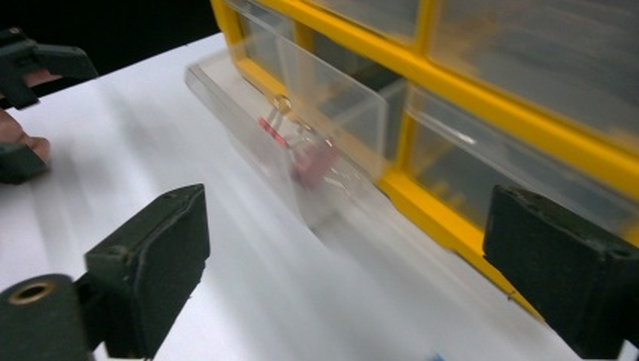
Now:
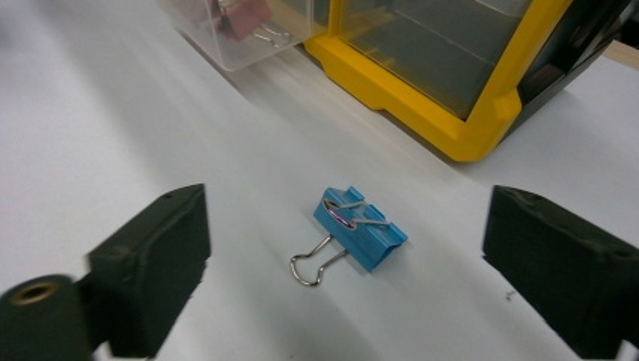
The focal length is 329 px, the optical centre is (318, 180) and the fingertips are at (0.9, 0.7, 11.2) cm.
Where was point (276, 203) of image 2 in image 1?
out of view
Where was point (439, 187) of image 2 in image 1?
[519, 341]
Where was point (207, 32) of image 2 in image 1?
[281, 180]
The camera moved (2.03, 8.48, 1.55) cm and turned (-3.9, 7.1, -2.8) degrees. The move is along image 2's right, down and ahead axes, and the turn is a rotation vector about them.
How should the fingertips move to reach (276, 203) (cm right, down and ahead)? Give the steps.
Match in image 1: out of view, so can't triangulate
Estimated depth ≈ 18.1 cm
Right of the camera = (x - centre x) · depth / focal length = (276 - 318) · 18.1 / 329 = -2.3 cm
Down from the camera = (y - centre y) · depth / focal length = (203 - 180) · 18.1 / 329 = 1.3 cm
From the fingertips = (right, down, depth) - fingertips = (-2.3, 1.3, 18.1) - (0.9, 0.7, 11.2) = (-3.2, 0.6, 6.9) cm
If I closed now, would that point be between the fingertips? no
